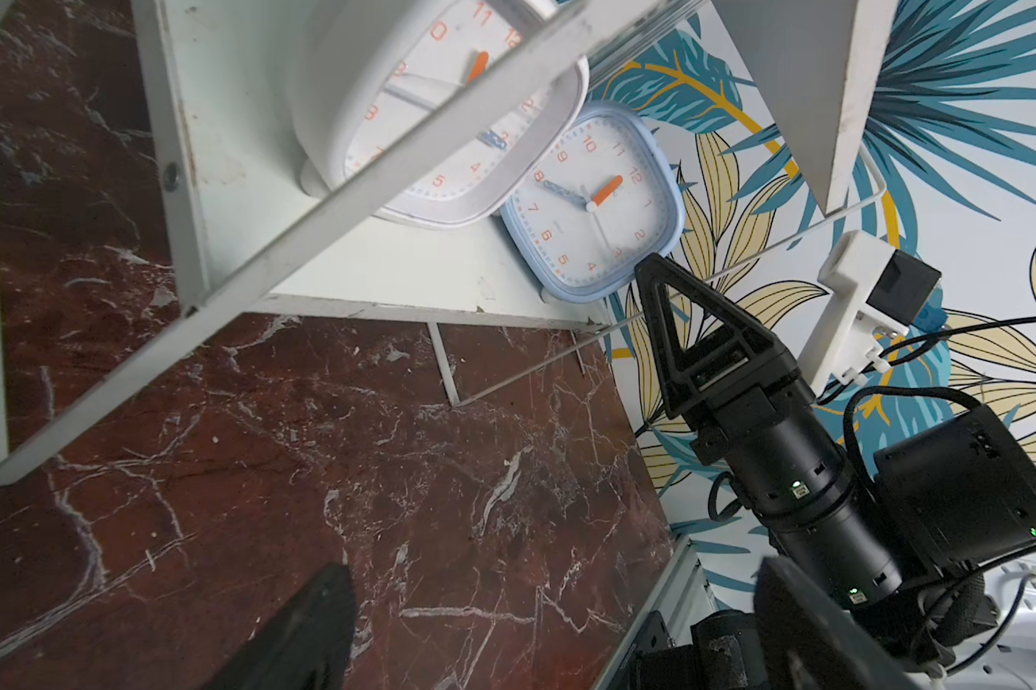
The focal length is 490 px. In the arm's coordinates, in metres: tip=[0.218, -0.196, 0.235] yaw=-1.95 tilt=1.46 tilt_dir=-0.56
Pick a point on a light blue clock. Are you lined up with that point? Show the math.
Light blue clock: at (592, 211)
Where the gripper would land if it went straight down: below the picture
Offset right in the picture: about 0.049 m
Offset up in the picture: about 0.212 m
Picture right, in the arm's axes = (cos(yaw), sin(yaw)) = (cos(-1.95), sin(-1.95)) = (-0.370, -0.929)
Picture up, in the arm's axes = (-sin(yaw), cos(yaw)) = (0.929, -0.370)
Move = offset right * picture right + offset up * picture up = 0.049 * (-0.370, -0.929) + 0.212 * (0.929, -0.370) = (0.179, -0.124) m
New position = tip + move = (0.218, -0.196) + (0.179, -0.124) = (0.397, -0.320) m
Distance to move = sqrt(0.179^2 + (-0.124)^2) = 0.218 m
Lined up (within 0.02 m)? 0.218 >= 0.02, so no
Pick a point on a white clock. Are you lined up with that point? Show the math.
White clock: at (435, 0)
Where the gripper would land if it went straight down: below the picture
Offset right in the picture: about -0.080 m
Offset up in the picture: about 0.107 m
Picture right, in the arm's axes = (cos(yaw), sin(yaw)) = (cos(-1.95), sin(-1.95)) = (-0.370, -0.929)
Picture up, in the arm's axes = (-sin(yaw), cos(yaw)) = (0.929, -0.370)
Move = offset right * picture right + offset up * picture up = -0.080 * (-0.370, -0.929) + 0.107 * (0.929, -0.370) = (0.129, 0.035) m
New position = tip + move = (0.218, -0.196) + (0.129, 0.035) = (0.347, -0.161) m
Distance to move = sqrt(0.129^2 + 0.035^2) = 0.134 m
Lined up (within 0.02 m)? 0.134 >= 0.02, so no
